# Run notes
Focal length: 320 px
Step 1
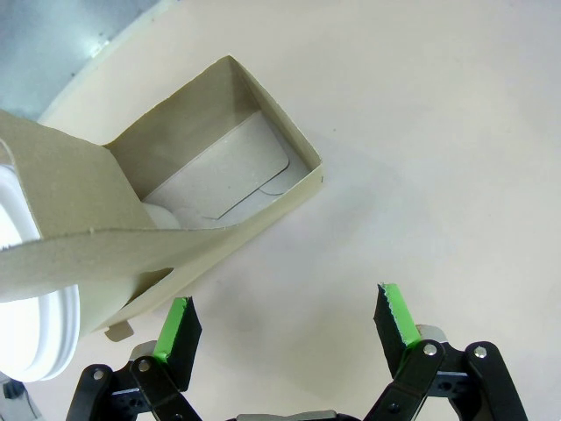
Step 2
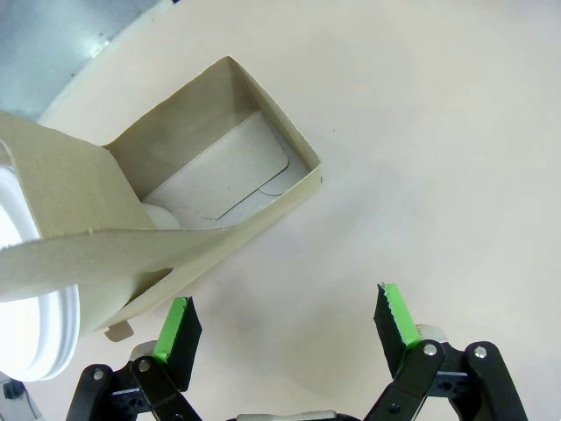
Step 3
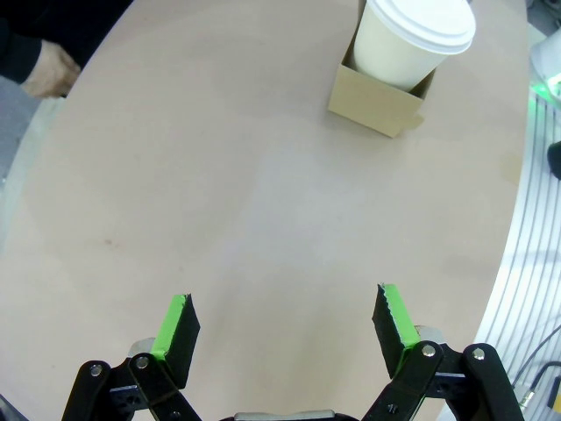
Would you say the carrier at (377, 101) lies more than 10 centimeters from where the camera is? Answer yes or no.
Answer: yes
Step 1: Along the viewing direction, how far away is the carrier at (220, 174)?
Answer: Estimated at 25.3 centimeters.
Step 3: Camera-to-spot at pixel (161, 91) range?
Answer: Somewhere near 35.4 centimeters.
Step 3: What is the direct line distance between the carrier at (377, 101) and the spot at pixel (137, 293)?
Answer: 31.9 centimeters
